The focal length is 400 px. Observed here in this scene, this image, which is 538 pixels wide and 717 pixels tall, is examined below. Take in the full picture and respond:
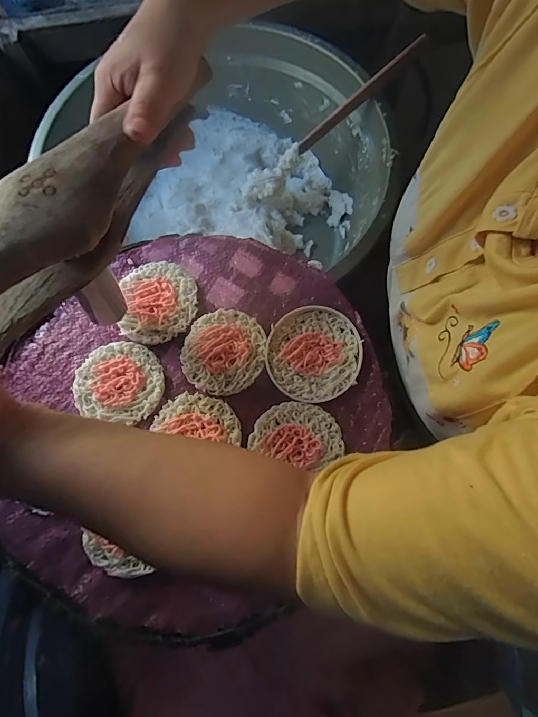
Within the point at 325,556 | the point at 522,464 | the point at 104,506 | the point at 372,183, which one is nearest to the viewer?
the point at 522,464

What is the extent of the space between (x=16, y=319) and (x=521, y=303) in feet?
0.945

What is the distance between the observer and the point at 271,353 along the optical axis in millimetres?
362

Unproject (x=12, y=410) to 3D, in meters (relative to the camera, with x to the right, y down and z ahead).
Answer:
(-0.147, 0.030, 0.227)

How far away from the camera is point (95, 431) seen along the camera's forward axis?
0.234 meters

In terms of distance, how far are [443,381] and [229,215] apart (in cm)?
39.7

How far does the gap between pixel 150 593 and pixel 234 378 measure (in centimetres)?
18.7

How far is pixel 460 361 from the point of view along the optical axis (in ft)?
0.836

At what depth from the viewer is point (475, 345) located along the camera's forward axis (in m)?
0.245

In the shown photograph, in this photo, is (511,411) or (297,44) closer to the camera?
(511,411)

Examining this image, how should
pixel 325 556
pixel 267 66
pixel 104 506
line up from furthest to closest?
pixel 267 66, pixel 104 506, pixel 325 556

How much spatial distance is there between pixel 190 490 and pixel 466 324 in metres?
0.203

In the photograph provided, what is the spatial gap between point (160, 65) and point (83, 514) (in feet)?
0.899

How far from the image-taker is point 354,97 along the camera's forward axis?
17.72 inches

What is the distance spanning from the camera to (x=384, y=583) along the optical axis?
17.6 centimetres

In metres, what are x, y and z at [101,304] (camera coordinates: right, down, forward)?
(-0.138, -0.044, 0.326)

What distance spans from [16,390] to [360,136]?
0.483 meters

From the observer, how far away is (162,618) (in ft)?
1.029

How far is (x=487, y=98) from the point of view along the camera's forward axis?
24.7 cm

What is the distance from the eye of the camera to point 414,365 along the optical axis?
1.032ft

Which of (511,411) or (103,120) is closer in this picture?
(511,411)

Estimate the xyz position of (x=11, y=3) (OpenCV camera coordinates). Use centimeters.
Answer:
(-39.4, -54.3, 60.6)
